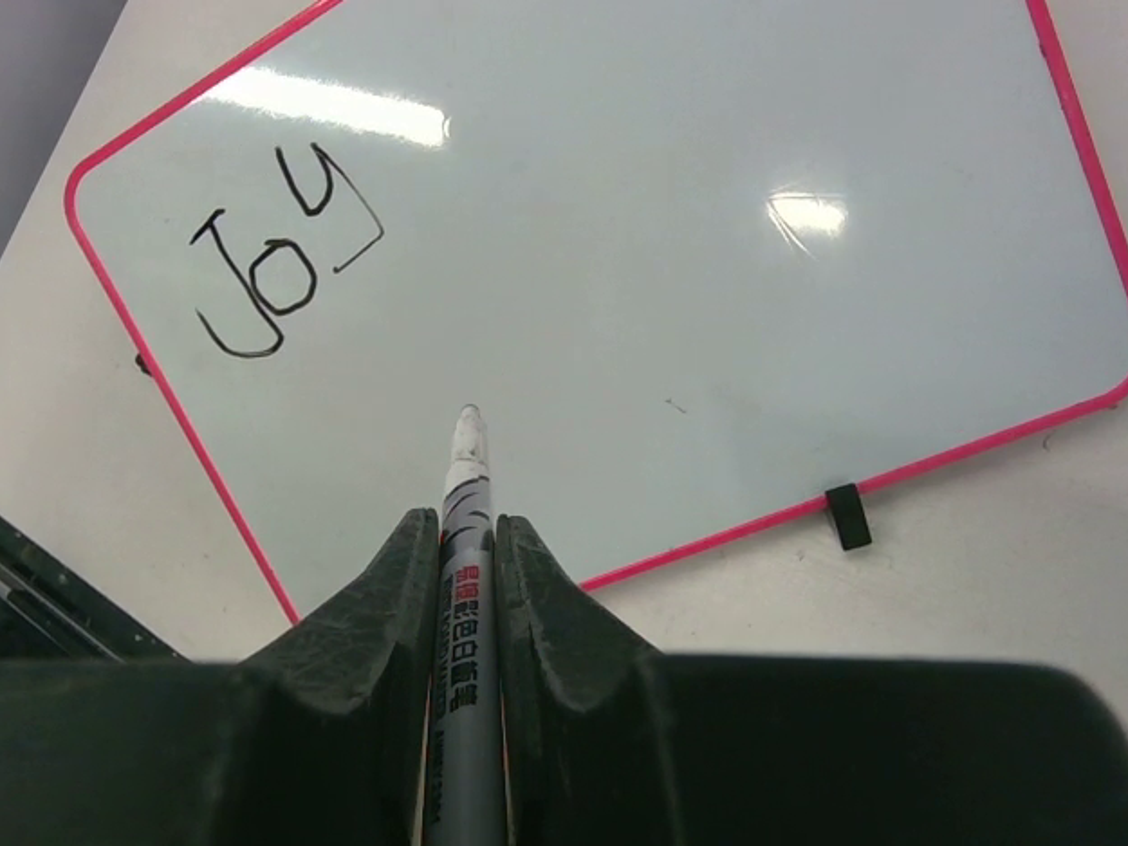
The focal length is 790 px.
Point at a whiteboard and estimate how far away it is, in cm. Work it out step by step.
Pixel: (713, 233)
Edge pixels: (164, 394), (1070, 87)
Size in the image = √((1070 - 164)² + (394 - 87)²) = 957 px
Actual size ≈ 42.2 cm
Distance = focal length × actual size / size in the image = 790 × 42.2 / 957 = 34.8 cm
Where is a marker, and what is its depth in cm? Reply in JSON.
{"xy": [462, 771], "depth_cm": 9.0}
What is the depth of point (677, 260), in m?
0.341
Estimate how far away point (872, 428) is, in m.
0.342
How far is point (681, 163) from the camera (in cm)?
33.0
